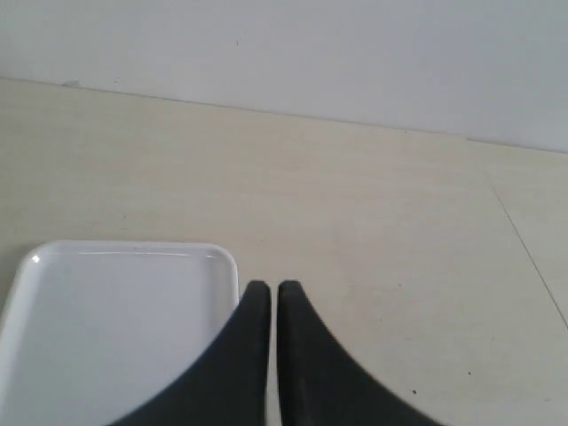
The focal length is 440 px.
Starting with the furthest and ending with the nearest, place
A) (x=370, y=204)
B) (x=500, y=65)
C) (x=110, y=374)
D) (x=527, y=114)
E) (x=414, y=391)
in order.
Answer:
(x=527, y=114) → (x=500, y=65) → (x=370, y=204) → (x=414, y=391) → (x=110, y=374)

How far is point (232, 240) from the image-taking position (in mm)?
494

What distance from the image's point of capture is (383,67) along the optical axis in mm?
623

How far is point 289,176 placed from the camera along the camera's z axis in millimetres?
586

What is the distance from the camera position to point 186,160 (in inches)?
22.46

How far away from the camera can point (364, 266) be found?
0.502 m

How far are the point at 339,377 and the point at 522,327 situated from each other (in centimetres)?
50.1

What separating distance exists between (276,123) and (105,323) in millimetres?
377

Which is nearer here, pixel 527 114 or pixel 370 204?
pixel 370 204

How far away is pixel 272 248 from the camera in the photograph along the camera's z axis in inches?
19.51

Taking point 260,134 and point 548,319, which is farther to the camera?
point 260,134

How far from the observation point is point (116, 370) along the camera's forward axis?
37.5cm

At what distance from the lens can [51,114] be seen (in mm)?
582

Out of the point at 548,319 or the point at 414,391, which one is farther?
the point at 548,319

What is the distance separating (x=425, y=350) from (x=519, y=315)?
0.446 feet

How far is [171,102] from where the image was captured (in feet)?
2.132

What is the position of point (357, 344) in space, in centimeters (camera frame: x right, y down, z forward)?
(7.4, 14.8, 43.3)

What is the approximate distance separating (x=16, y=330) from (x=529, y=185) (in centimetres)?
68.6

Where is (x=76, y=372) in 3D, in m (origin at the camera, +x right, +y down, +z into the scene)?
(-0.171, 0.148, 0.368)

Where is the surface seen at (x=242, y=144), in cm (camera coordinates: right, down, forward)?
(-5.6, -7.1, 61.4)

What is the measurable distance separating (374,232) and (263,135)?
0.216 m

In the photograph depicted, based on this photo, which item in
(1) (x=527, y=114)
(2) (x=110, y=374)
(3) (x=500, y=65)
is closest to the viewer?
(2) (x=110, y=374)

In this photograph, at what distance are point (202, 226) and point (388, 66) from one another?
0.348m
